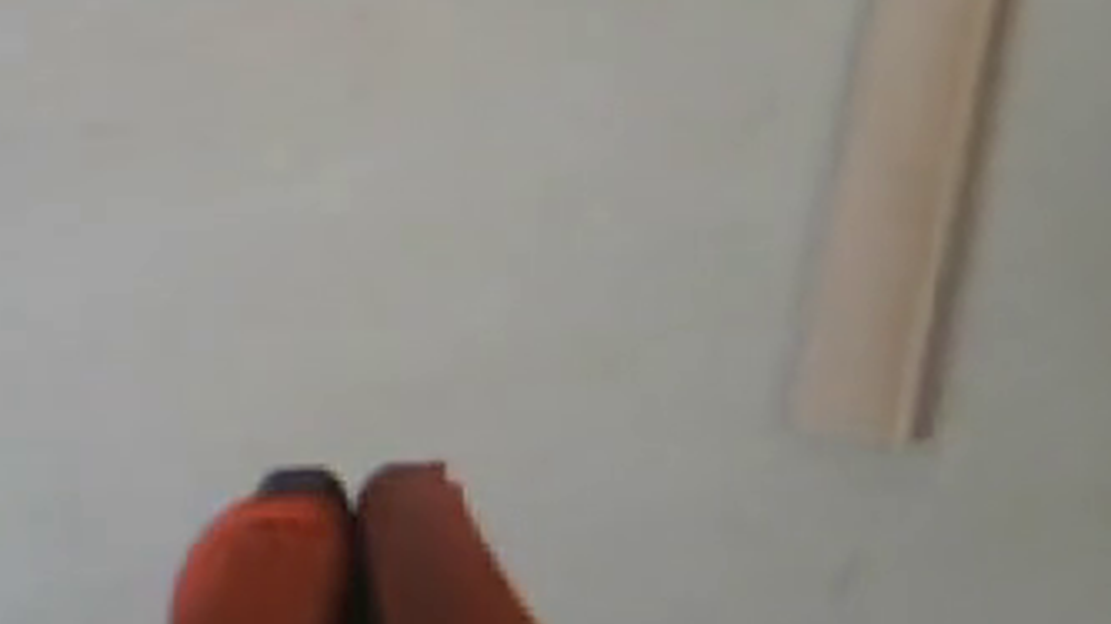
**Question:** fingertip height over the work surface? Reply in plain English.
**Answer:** The tool tip's height over the work surface is 13.1 cm.

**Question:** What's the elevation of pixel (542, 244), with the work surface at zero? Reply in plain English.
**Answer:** Relative to the work surface, the height of pixel (542, 244) is 0.0 cm.

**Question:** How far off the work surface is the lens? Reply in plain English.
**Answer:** The lens's height over the work surface is 25.3 cm.

